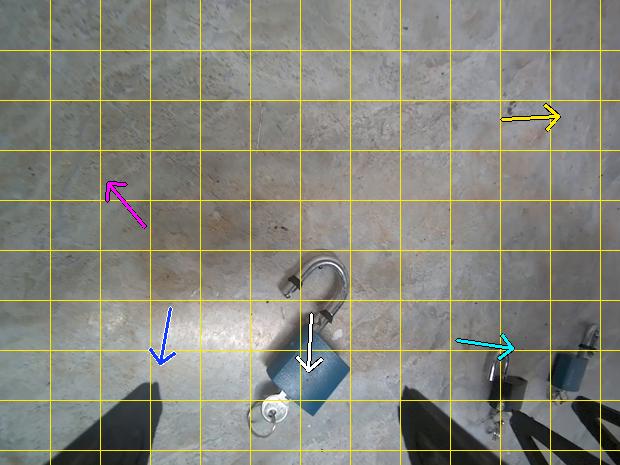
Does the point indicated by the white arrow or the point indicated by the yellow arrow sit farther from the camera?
the point indicated by the yellow arrow
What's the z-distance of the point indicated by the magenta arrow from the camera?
about 119 mm
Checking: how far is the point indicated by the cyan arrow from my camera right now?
about 276 mm
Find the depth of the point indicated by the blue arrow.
about 136 mm
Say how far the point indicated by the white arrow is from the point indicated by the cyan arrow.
about 233 mm
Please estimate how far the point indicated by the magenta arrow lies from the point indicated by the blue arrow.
about 95 mm
